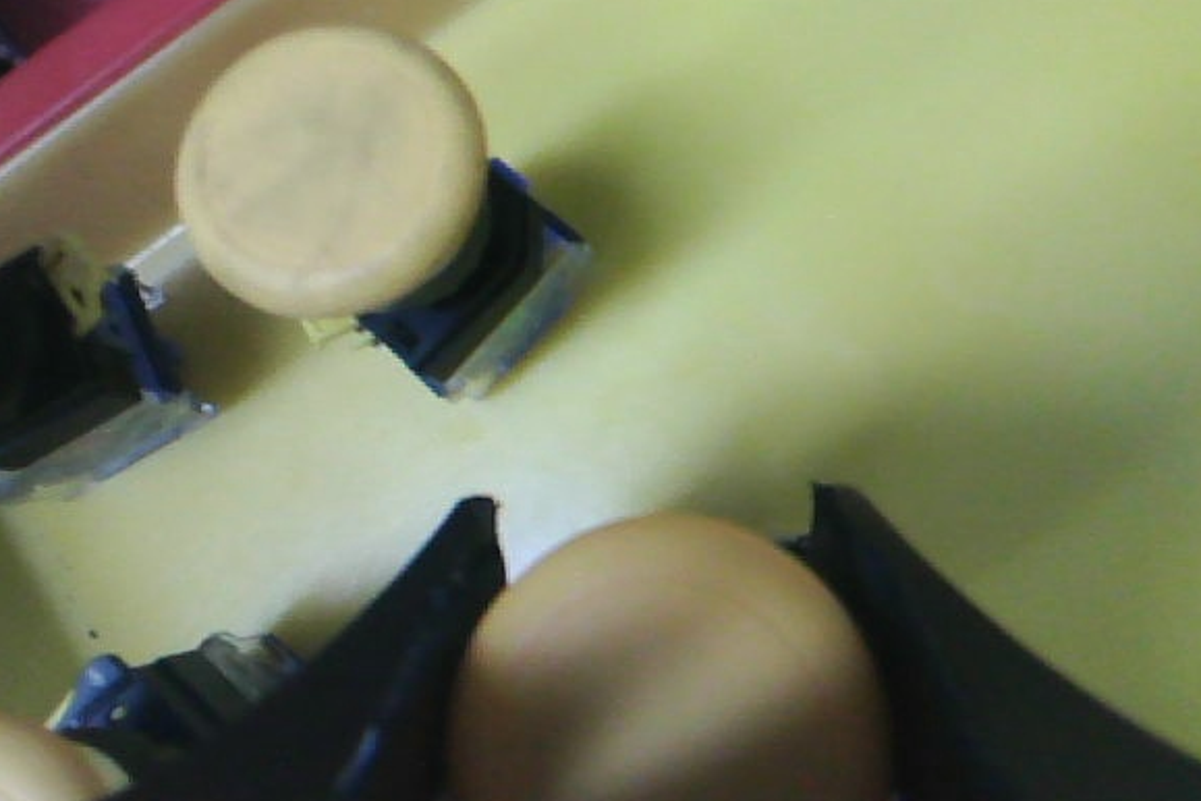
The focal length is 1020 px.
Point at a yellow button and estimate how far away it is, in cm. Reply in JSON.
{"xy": [332, 160], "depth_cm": 12.3}
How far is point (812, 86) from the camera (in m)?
0.201
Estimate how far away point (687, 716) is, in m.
0.088
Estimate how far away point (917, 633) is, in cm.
8.3
